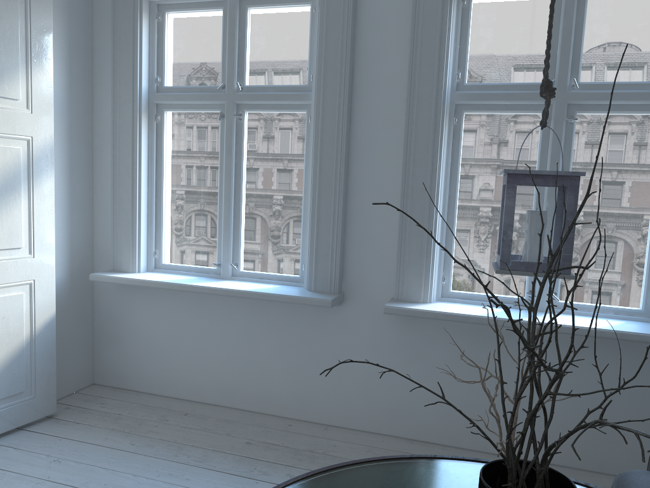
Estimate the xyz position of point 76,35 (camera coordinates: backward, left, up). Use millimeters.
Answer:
(-3215, 1419, 1250)

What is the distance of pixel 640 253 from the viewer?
2652 mm

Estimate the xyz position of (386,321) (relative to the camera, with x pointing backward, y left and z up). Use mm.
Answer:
(-2973, -324, -356)

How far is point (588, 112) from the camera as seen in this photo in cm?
264

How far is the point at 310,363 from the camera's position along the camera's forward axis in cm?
313

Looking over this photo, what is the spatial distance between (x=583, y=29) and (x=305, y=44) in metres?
1.37

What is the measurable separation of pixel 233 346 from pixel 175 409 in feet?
1.60

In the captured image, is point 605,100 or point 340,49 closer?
point 605,100

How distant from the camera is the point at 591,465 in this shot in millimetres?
2734

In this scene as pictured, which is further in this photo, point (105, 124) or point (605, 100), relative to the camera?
point (105, 124)

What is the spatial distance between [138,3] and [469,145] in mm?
2000

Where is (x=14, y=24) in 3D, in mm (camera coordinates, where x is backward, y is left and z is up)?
(-2658, 1465, 1085)

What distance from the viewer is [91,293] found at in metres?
3.50

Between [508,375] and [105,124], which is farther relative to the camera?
[105,124]

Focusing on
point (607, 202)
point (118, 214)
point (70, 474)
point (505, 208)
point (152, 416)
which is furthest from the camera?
point (118, 214)

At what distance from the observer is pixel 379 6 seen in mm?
2823

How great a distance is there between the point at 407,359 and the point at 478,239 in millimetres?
721

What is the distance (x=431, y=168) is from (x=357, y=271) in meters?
0.66

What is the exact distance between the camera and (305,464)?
2668mm

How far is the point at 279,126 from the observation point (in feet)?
10.3

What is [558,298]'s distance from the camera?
2.76 m

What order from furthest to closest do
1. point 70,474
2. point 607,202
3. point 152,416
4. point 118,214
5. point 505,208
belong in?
point 118,214
point 152,416
point 607,202
point 70,474
point 505,208

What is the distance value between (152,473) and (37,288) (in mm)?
1132
